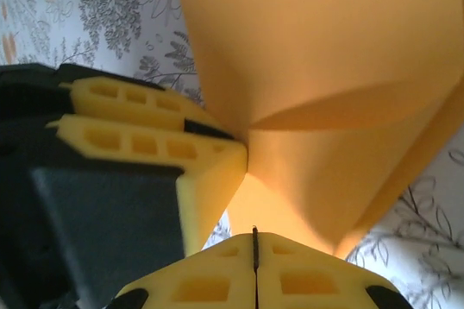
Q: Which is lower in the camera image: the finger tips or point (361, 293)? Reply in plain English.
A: In the camera image, point (361, 293) appears lower than the finger tips.
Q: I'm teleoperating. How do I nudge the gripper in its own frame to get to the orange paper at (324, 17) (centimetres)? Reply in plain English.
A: To touch the orange paper at (324, 17), the robot must shift its gripper 1.9 cm to the right, 5.8 cm up and 2.8 cm forward.
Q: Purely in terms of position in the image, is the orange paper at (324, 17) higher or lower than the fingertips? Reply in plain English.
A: The orange paper at (324, 17) is higher in the image.
